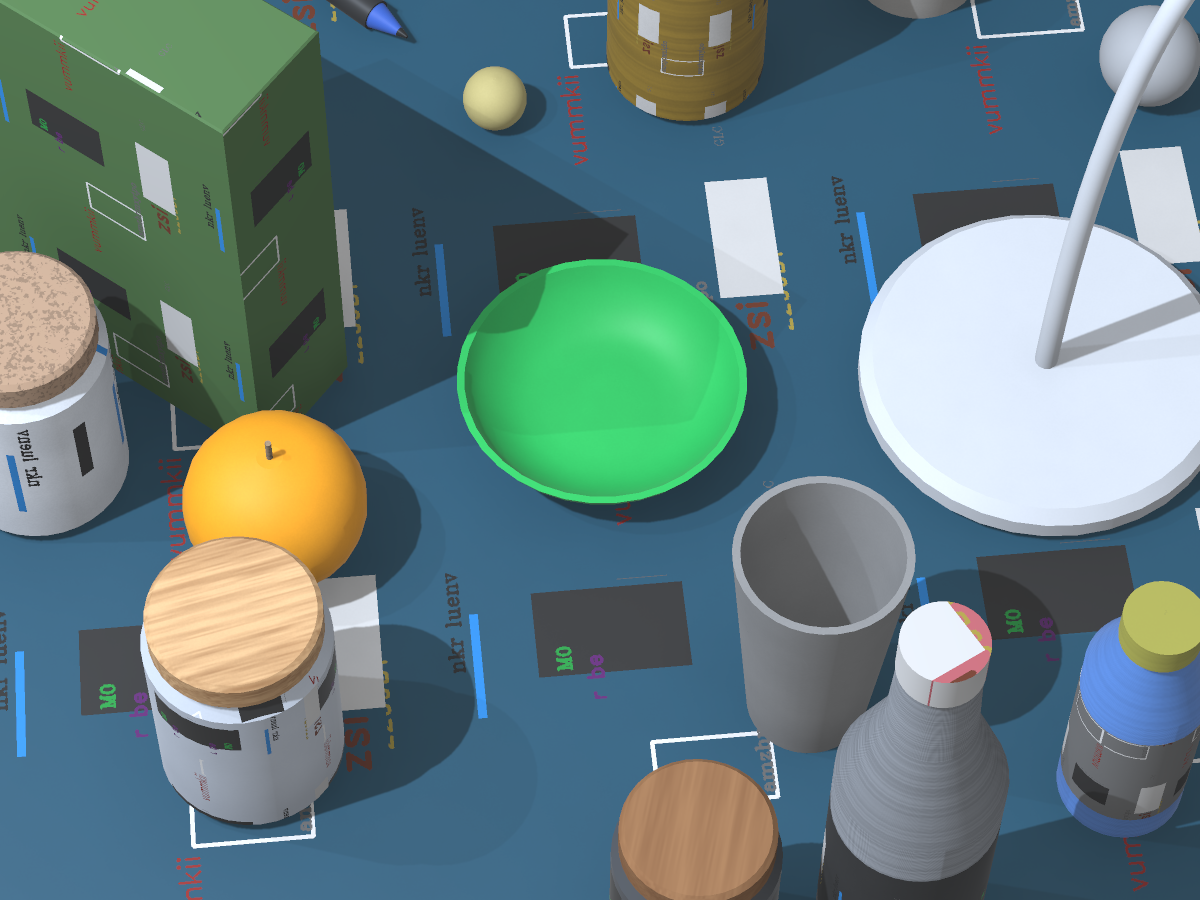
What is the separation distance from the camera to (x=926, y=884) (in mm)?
1300

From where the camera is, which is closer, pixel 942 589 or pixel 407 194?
pixel 942 589

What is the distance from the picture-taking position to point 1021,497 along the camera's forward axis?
149.2 centimetres

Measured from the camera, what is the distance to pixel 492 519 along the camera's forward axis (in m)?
1.506

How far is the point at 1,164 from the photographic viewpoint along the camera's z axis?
4.795ft

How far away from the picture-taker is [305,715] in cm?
137.5

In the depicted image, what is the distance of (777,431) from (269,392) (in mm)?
207

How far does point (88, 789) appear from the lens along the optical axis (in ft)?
4.728

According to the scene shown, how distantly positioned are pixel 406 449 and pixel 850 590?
0.202 meters

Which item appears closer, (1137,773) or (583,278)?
(1137,773)

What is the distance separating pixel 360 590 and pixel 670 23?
0.878ft

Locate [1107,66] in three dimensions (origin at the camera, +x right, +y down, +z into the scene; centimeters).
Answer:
(21.4, -16.2, 159.6)

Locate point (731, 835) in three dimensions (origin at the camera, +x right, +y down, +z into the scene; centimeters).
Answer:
(4.6, 13.4, 131.9)

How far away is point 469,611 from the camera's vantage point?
1.484 metres

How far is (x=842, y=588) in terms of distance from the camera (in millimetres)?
1434

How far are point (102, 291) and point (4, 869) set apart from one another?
233 mm

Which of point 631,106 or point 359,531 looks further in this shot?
point 631,106
